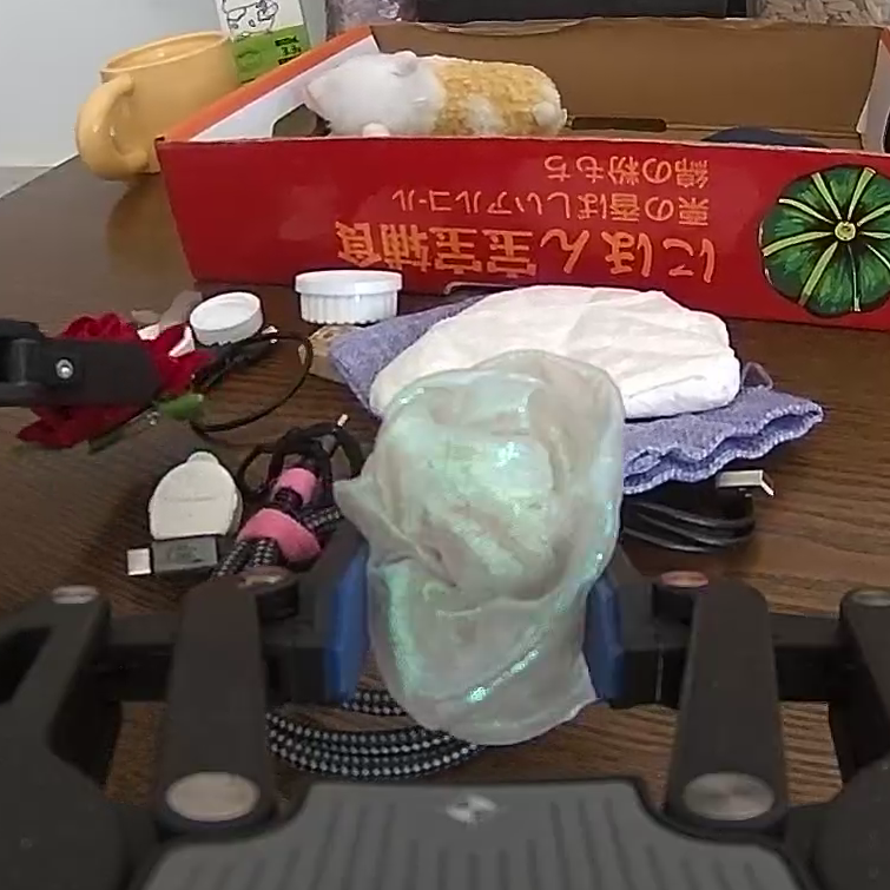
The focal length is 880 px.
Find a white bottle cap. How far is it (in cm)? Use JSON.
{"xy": [226, 318], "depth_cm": 34.7}
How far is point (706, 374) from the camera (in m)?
0.26
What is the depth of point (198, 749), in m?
0.06
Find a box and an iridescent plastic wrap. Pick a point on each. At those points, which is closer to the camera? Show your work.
Box: at (829, 233), depth ≈ 28.9 cm
Iridescent plastic wrap: at (482, 505), depth ≈ 12.0 cm
Comparison: 12.0 < 28.9
Closer to the camera: iridescent plastic wrap
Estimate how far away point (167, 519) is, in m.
0.24
